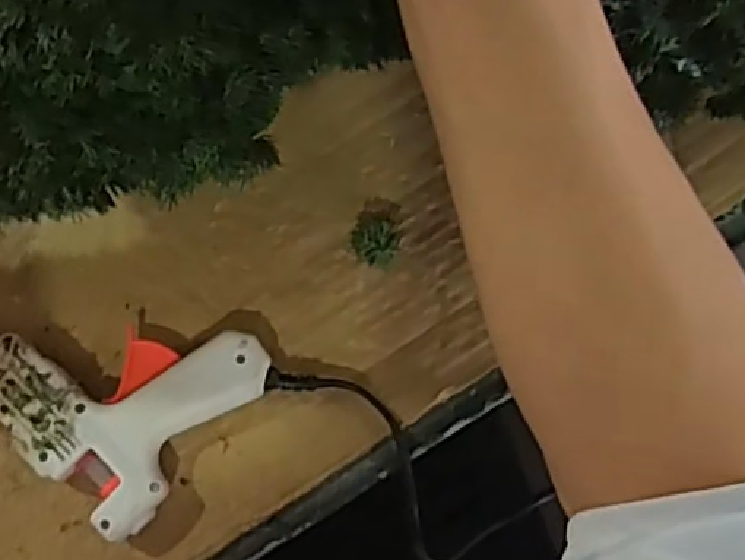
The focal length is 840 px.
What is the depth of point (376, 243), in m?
0.438
